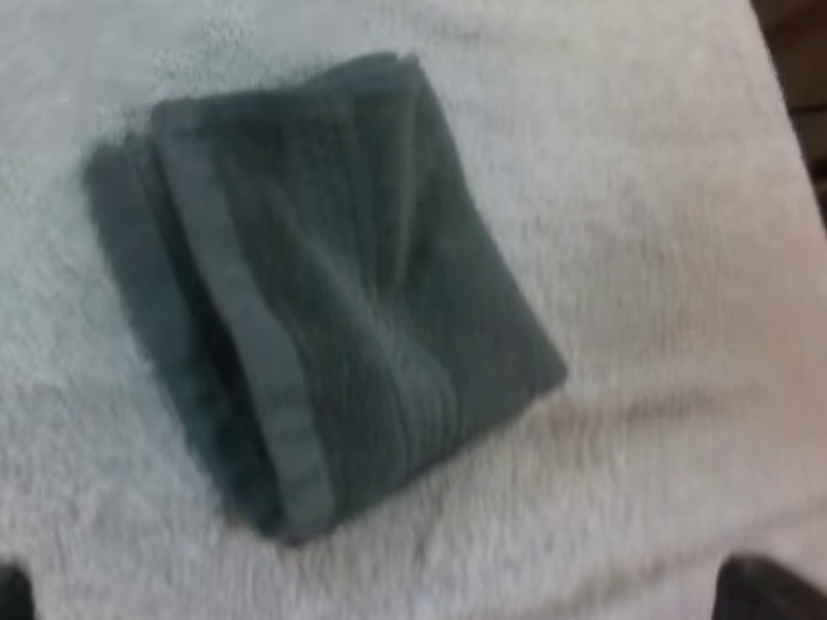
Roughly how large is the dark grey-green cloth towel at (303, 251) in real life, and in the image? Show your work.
Physical span ≈ 12.5 cm
Edge pixels: (228, 94), (413, 479)
Apparent span = √((413 - 228)² + (479 - 94)²) = 427 px
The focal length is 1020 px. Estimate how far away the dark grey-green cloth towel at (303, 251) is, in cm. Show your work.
Distance from the camera = focal length · physical span / apparent span = 1020 · 12.5 / 427 = 29.9 cm
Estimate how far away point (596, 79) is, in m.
0.430
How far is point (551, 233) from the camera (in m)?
0.388
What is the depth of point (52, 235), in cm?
27.5
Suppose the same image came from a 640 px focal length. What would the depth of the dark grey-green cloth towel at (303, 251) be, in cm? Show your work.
Distance from the camera = focal length · physical span / apparent span = 640 · 12.5 / 427 = 18.7 cm
